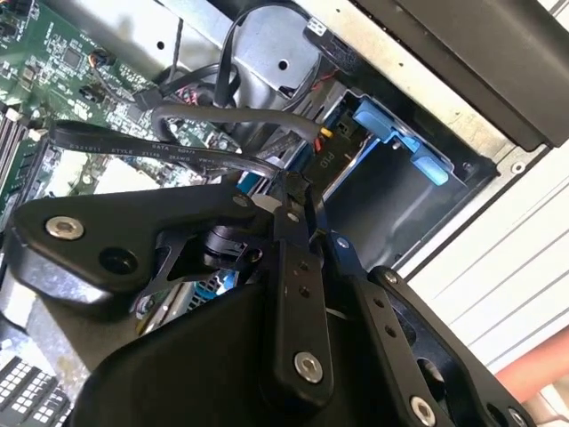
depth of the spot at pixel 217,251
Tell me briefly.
0.104 metres from the camera.
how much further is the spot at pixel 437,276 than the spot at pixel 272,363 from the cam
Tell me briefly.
About 0.285 metres.
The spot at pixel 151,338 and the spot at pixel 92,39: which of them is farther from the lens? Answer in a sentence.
My answer is the spot at pixel 92,39.
